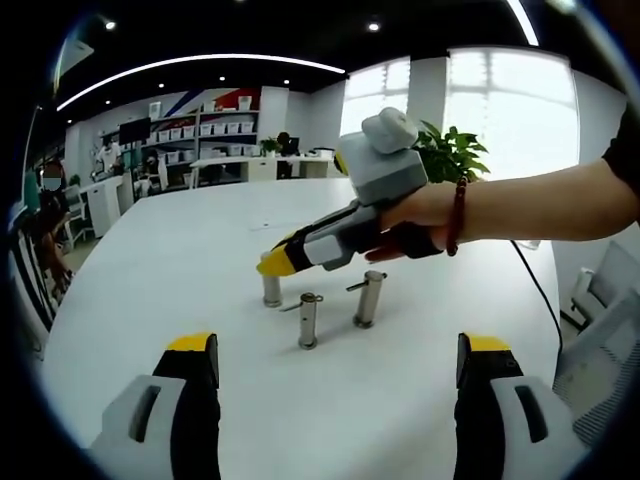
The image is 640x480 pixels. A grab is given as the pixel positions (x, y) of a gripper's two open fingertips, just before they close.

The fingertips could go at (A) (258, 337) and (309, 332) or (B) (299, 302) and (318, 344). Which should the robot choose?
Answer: B

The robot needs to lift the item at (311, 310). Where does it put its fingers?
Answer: [[286, 324], [334, 320]]

